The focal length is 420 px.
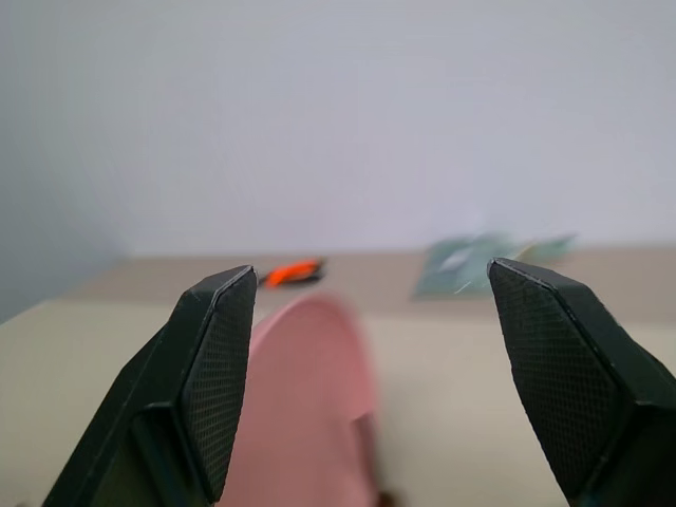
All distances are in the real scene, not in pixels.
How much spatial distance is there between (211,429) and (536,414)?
60 mm

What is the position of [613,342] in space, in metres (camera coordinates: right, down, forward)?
(0.043, 0.014, 0.064)

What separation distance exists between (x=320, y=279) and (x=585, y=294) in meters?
0.61

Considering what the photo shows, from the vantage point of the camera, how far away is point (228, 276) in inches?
3.48

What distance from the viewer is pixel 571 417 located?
0.221 ft

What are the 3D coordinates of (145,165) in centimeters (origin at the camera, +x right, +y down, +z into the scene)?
(-37.7, -17.6, 83.6)

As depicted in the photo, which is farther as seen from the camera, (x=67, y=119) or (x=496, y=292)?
(x=67, y=119)

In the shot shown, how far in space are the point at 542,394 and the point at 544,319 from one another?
0.01m

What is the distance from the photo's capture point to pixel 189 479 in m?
0.06

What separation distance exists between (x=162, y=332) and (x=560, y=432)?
0.228 feet

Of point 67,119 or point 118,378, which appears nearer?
point 118,378

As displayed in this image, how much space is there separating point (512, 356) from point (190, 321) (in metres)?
0.07

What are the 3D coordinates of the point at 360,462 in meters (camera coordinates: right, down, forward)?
(0.019, 0.139, 0.275)

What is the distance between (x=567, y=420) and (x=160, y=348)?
0.222ft

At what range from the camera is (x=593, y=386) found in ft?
0.20

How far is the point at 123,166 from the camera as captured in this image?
0.85 m

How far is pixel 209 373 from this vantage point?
67 millimetres

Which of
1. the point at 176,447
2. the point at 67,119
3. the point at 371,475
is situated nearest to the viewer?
the point at 176,447

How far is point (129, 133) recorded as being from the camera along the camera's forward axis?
0.82 m

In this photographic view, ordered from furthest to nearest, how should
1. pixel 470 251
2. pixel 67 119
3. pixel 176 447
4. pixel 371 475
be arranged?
pixel 67 119
pixel 470 251
pixel 371 475
pixel 176 447

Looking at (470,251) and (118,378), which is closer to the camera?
(118,378)

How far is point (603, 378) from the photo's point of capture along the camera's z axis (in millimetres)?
61

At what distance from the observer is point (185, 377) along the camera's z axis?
60 mm
